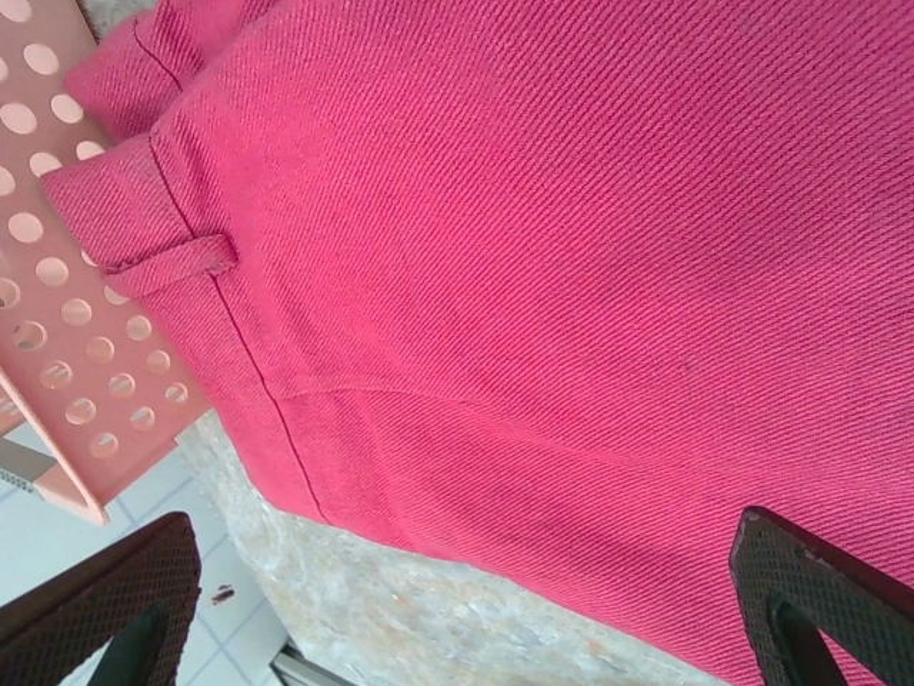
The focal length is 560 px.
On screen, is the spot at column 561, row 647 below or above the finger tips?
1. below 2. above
1
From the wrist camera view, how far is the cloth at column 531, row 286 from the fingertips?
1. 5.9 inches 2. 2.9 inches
2
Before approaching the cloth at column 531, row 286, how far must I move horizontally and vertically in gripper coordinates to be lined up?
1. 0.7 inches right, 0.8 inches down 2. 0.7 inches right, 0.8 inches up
2
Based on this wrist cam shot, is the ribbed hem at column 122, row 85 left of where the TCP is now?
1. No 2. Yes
2
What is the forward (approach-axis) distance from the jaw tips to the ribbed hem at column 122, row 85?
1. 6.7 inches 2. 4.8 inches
2
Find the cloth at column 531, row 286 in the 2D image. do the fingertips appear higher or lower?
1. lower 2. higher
1
